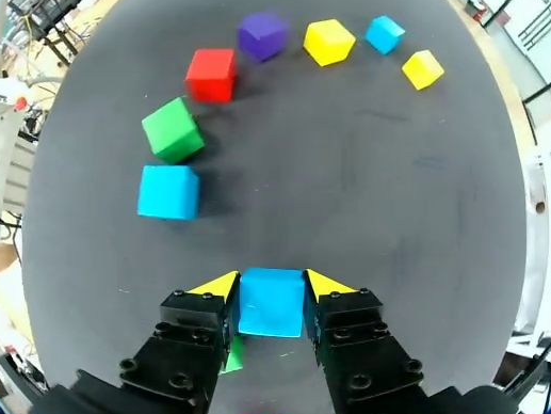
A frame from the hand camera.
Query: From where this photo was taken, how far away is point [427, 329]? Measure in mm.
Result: 150 millimeters
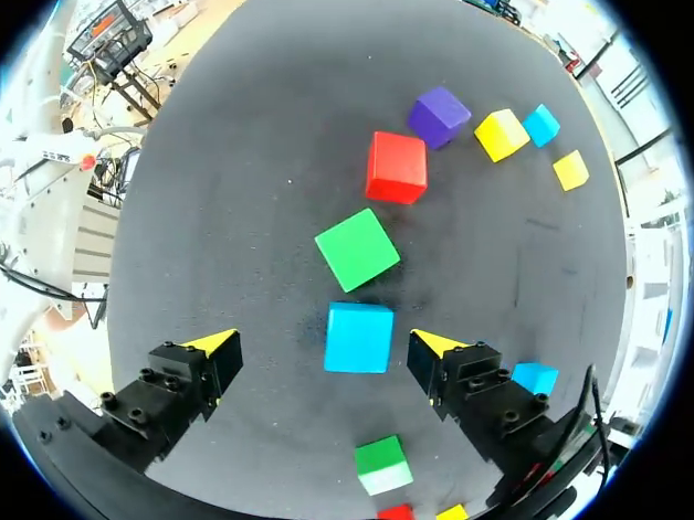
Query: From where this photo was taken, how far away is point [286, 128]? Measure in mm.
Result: 141 millimeters
